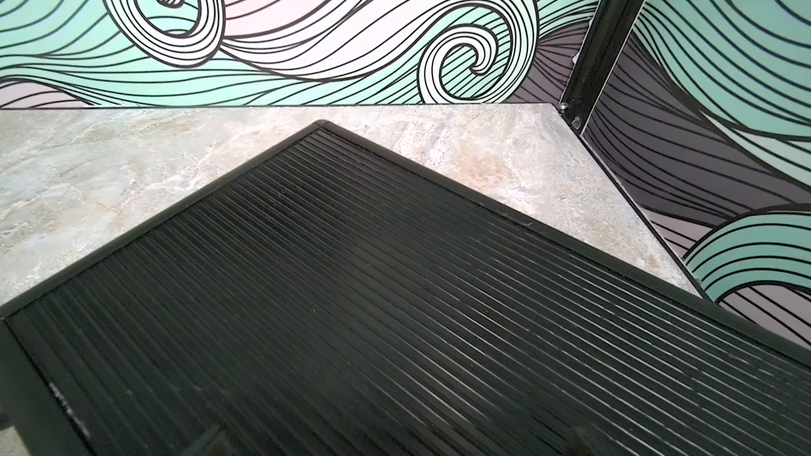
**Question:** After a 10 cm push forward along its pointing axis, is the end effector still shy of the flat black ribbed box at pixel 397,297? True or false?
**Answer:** false

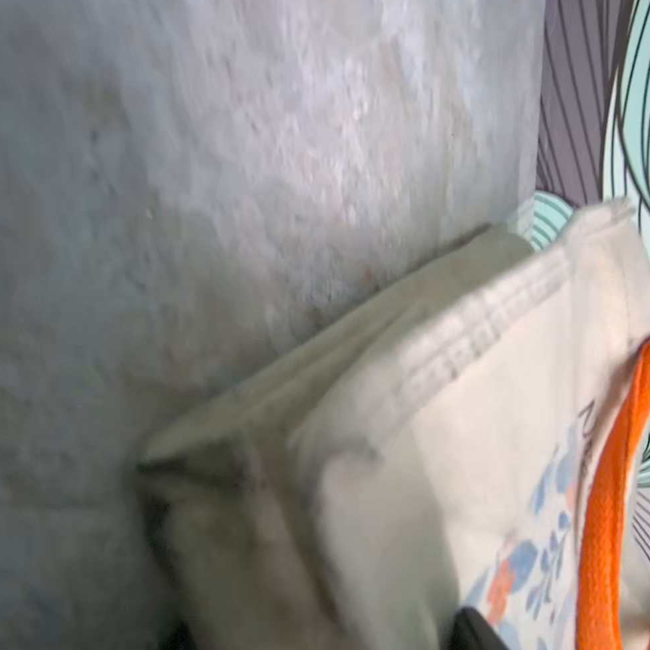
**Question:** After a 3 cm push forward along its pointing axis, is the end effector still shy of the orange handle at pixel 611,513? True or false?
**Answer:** true

